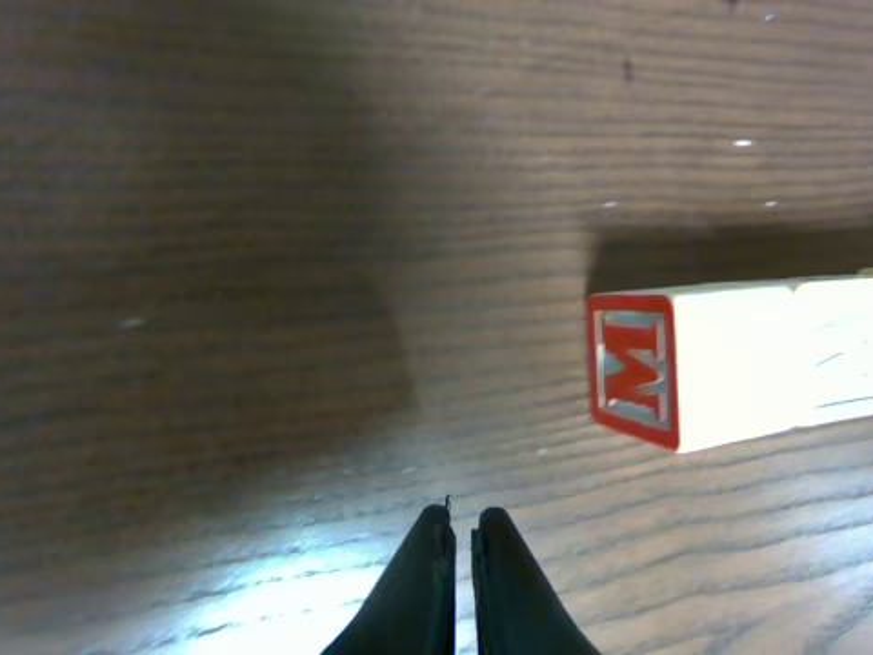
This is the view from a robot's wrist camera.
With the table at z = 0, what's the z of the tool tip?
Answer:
About 1.1 inches.
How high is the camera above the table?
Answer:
About 4.5 inches.
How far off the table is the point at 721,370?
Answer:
About 1.2 inches.
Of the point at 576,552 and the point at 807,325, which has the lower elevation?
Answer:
The point at 576,552.
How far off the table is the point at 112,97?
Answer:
About 0.0 inches.
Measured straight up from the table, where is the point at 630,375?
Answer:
About 0.6 inches.
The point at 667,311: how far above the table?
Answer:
About 1.1 inches.
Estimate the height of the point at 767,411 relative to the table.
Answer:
About 1.2 inches.
